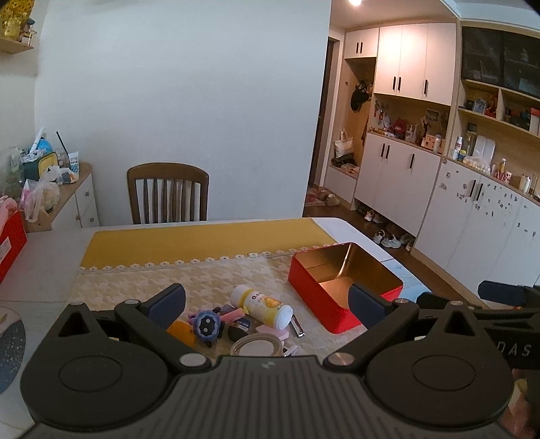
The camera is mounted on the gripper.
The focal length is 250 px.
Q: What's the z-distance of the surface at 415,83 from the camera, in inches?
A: 70.7 in.
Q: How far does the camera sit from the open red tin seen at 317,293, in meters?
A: 0.444 m.
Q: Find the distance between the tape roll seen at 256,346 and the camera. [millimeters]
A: 343 mm.
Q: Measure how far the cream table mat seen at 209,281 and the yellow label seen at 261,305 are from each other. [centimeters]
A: 15.6 cm.
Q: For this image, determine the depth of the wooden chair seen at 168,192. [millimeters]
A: 1270 mm.
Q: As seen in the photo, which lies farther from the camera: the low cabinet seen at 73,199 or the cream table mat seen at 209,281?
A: The low cabinet.
